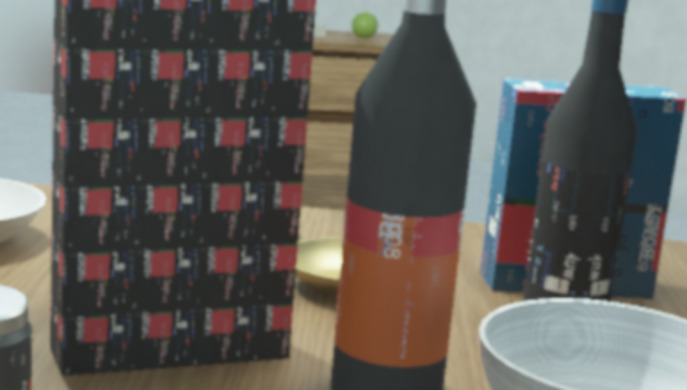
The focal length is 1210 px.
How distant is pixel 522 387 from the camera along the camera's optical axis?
32.18 inches

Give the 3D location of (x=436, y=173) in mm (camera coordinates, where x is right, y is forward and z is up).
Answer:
(65, 865, 15)

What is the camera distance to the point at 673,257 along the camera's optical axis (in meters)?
1.360

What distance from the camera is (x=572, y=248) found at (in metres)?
1.080

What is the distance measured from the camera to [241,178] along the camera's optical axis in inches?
36.76

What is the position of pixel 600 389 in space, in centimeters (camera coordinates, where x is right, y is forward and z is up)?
(19.6, 95.0, -14.9)

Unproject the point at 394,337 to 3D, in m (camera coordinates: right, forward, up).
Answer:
(0.037, 0.894, -0.104)

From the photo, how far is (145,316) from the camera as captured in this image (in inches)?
36.78

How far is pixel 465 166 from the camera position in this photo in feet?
2.898

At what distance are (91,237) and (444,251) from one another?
262mm

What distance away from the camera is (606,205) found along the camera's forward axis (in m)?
1.071

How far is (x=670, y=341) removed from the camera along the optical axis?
944 mm

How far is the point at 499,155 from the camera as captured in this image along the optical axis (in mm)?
1198
